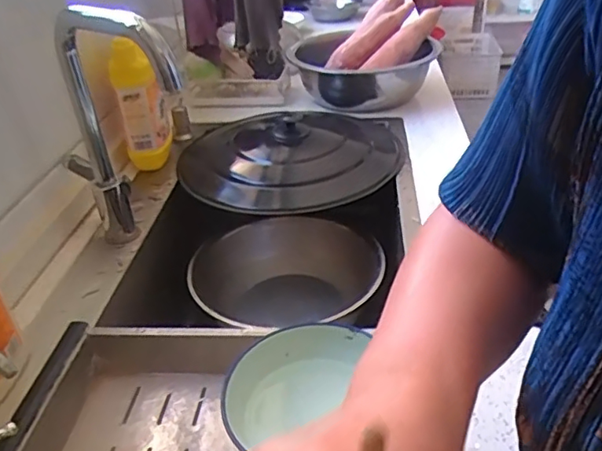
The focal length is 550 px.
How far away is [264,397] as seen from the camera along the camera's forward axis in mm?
526

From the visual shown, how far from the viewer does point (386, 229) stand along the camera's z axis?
100.2 cm

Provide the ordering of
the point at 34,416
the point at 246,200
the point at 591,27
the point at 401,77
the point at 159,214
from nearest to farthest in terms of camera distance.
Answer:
1. the point at 591,27
2. the point at 34,416
3. the point at 159,214
4. the point at 246,200
5. the point at 401,77

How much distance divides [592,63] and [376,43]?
975mm

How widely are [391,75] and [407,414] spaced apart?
91.2 centimetres

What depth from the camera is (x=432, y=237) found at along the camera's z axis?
35.1cm

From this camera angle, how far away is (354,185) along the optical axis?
33.31 inches

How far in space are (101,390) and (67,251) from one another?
0.737ft

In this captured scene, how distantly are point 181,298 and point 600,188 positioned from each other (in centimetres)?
70.4

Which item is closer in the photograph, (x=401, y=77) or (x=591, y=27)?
(x=591, y=27)

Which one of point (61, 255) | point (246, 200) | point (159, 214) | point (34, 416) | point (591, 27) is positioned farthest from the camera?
point (246, 200)

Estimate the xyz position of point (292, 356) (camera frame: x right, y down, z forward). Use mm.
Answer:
(-8, 131, 553)

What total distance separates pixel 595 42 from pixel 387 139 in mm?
860

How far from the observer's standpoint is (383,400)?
0.744ft

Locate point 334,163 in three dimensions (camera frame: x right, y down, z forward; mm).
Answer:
(53, -99, 876)

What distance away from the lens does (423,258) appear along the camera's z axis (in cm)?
33.8

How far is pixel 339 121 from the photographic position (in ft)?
3.548

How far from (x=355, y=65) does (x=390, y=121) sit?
15.3 centimetres

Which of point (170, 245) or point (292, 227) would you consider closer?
point (170, 245)

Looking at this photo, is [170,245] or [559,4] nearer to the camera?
[559,4]

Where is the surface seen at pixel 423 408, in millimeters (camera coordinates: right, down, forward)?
(49, 74, 223)

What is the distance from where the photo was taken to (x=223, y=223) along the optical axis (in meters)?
0.918

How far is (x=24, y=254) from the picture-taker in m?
0.666
